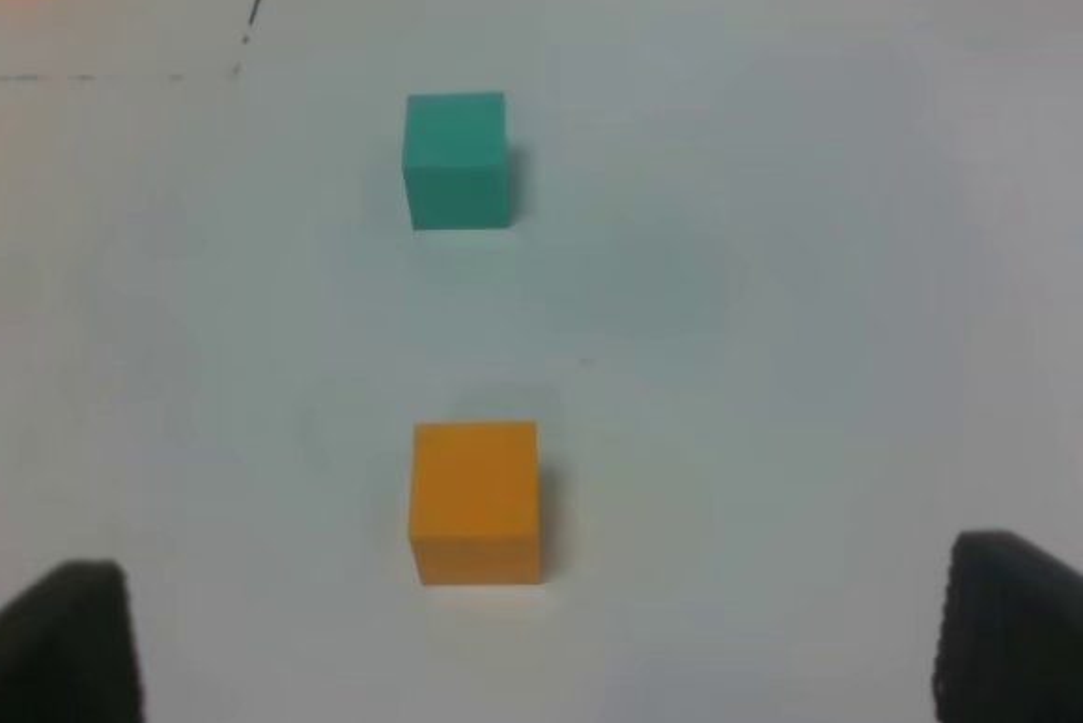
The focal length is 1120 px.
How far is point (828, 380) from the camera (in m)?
0.415
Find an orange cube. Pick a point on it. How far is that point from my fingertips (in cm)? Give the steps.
Where the fingertips would meet: at (525, 610), depth ≈ 12.0 cm
Orange cube: at (477, 499), depth ≈ 34.9 cm
Ahead = object depth - fingertip depth = 34.9 - 12.0 = 22.9 cm
Right of the fingertips ≈ -0.6 cm
Down from the fingertips ≈ 2.5 cm
Total distance = √(ahead² + right² + down²) = √(22.9² + (-0.6)² + 2.5²) = 23.0 cm
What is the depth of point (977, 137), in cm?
48.9
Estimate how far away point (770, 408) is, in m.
0.409
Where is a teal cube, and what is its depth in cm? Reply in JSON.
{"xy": [458, 159], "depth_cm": 44.1}
